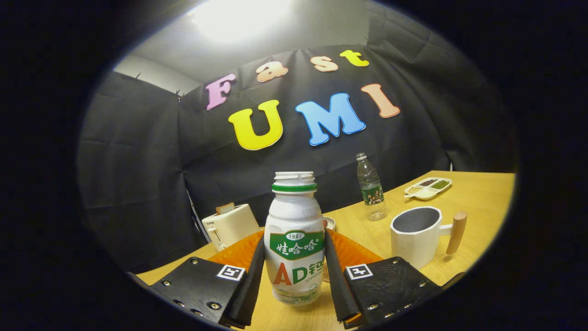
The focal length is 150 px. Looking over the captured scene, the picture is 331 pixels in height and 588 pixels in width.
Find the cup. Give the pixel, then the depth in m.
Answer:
[415, 236], 0.133 m

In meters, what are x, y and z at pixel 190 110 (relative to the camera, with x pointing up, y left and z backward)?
(0.542, 0.834, -0.847)

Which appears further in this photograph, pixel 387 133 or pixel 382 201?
pixel 387 133

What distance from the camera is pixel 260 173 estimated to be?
80.6 centimetres

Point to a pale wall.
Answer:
[321,27]

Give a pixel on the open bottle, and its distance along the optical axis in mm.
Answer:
(294, 238), 102 mm

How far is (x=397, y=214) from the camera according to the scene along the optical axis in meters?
0.370

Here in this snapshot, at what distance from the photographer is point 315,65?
78.6 cm

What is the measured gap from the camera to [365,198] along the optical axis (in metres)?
0.398

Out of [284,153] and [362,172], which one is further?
[284,153]

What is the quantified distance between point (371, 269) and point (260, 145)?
32.52 inches

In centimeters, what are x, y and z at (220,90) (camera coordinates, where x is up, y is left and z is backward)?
(67.1, 57.2, -83.5)

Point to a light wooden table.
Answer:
(477, 202)

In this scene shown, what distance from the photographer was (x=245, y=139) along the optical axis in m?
0.816

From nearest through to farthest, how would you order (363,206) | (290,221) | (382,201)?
(290,221) < (382,201) < (363,206)

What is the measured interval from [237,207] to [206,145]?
577 mm

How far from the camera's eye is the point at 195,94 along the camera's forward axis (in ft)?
2.799

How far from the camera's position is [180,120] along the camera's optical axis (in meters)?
0.848

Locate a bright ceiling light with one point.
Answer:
(239, 18)

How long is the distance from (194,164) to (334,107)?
0.983m

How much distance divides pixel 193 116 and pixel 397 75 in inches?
61.11

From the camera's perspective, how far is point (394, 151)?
0.738 m
